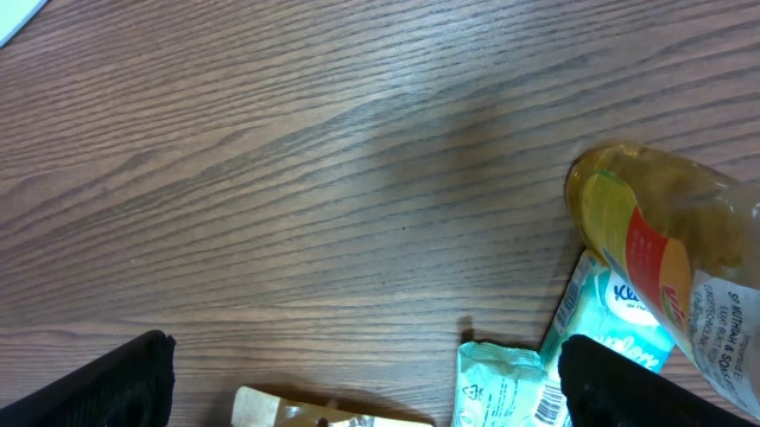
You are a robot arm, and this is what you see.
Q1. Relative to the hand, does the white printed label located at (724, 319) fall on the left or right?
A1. right

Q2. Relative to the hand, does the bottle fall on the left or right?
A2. right

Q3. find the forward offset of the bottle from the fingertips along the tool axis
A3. 3.1 centimetres

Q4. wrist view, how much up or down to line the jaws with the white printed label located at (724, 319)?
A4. 1.2 centimetres up

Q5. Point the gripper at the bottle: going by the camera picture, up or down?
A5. up

